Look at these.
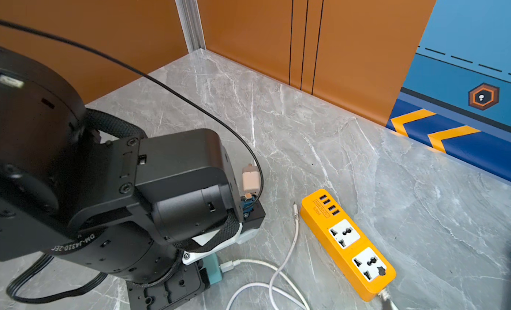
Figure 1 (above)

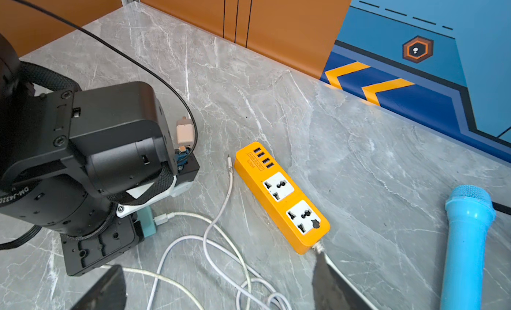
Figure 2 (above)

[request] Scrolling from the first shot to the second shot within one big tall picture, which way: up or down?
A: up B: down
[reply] B
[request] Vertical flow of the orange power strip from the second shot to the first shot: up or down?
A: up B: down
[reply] B
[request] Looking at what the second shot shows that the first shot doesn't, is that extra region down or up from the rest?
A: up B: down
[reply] B
